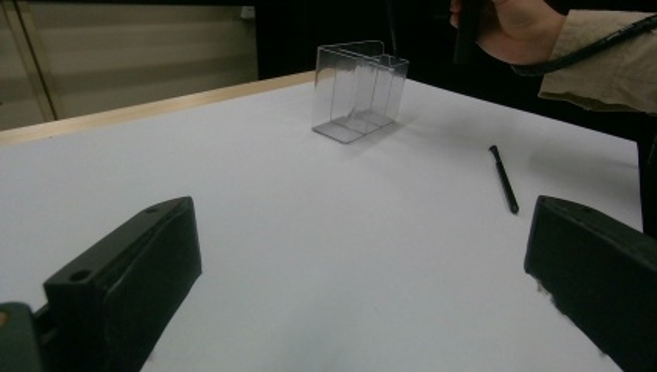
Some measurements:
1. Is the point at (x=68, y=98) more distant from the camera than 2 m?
No
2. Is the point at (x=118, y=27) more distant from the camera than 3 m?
No
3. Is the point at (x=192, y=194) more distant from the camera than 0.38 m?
No
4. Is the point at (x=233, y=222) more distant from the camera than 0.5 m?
No
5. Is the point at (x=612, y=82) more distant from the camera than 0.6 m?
No
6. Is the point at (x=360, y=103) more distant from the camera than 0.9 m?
No
